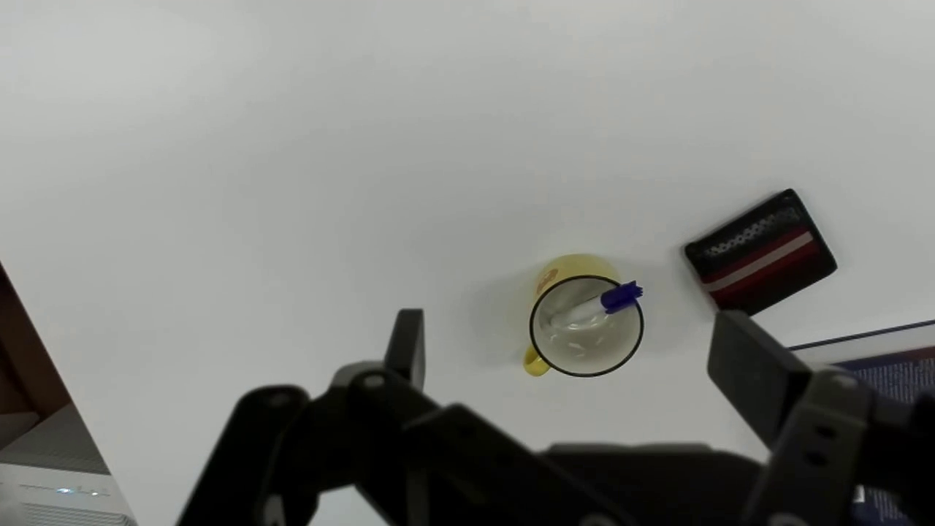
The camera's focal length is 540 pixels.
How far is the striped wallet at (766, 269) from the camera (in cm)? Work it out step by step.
Physical span ≈ 8.6 cm
Edges: (737, 217), (783, 299)
Span in pixels = √((783 − 737)² + (299 − 217)²) = 94 px
Depth = focal length × physical span / span in pixels = 540 × 8.6 / 94 = 49.4 cm
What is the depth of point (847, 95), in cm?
45.9
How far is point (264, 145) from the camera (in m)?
0.523
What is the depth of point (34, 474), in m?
1.023
